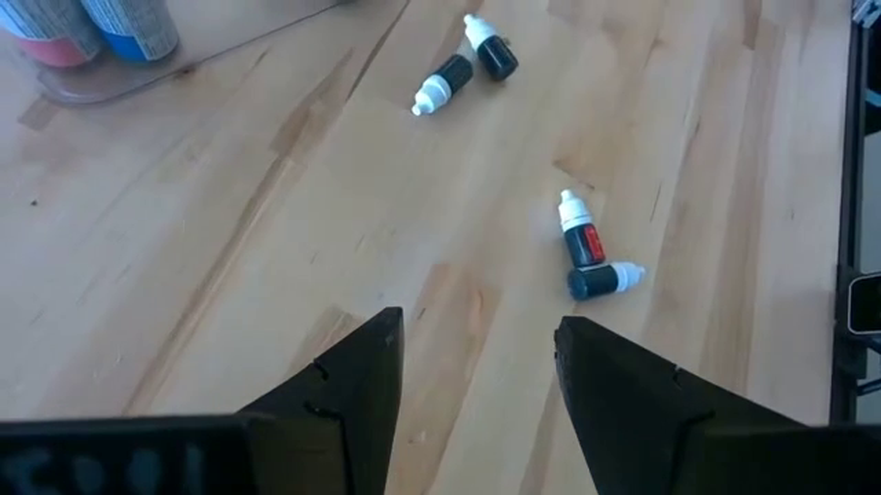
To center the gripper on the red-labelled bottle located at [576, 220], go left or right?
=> right
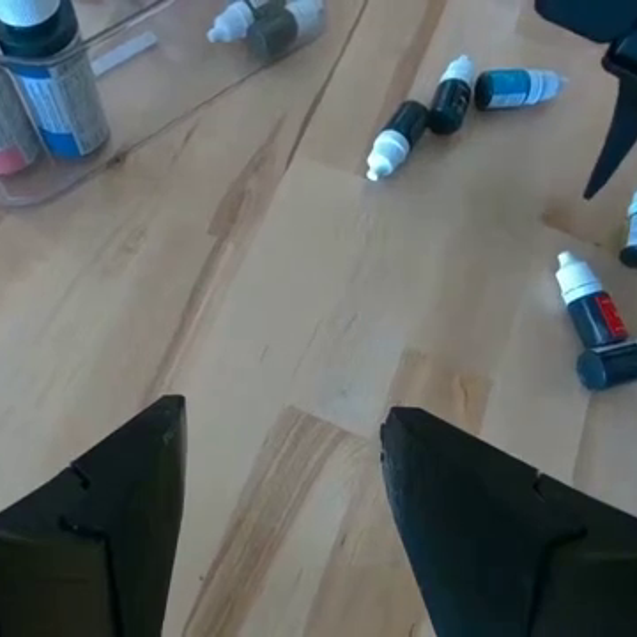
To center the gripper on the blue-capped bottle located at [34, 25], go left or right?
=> left
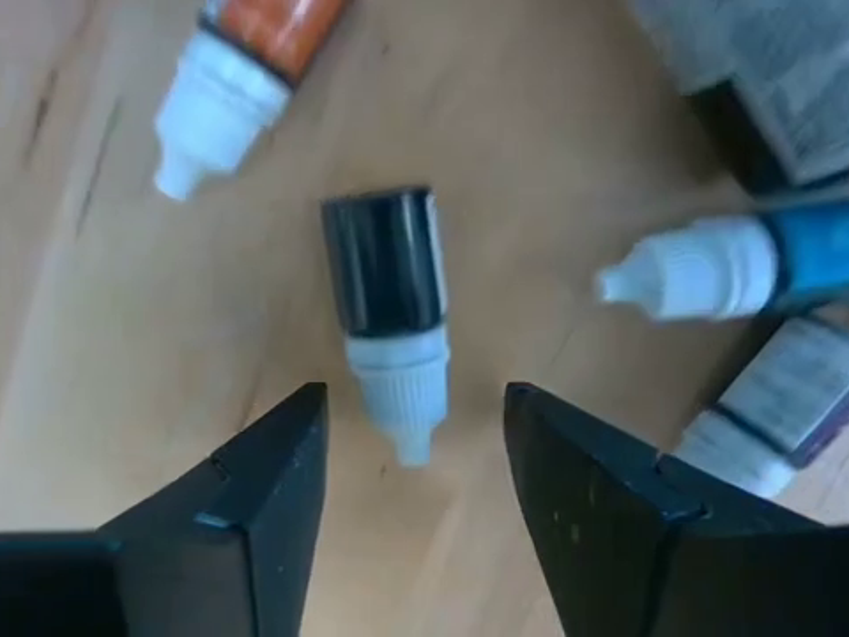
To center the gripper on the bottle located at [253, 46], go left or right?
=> left
